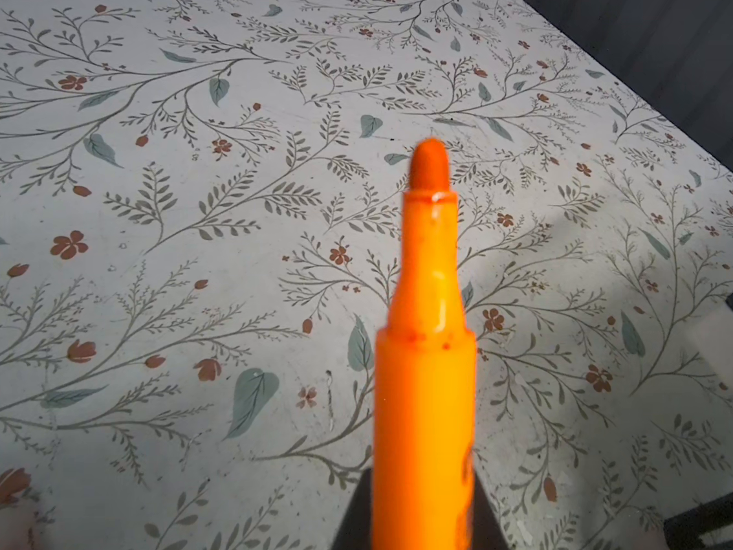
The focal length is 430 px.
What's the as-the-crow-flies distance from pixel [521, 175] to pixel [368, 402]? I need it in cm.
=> 23.6
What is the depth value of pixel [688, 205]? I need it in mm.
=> 396
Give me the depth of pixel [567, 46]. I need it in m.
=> 0.538
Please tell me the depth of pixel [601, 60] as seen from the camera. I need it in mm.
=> 592
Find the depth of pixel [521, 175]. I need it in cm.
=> 36.6
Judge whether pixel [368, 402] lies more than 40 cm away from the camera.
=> No.
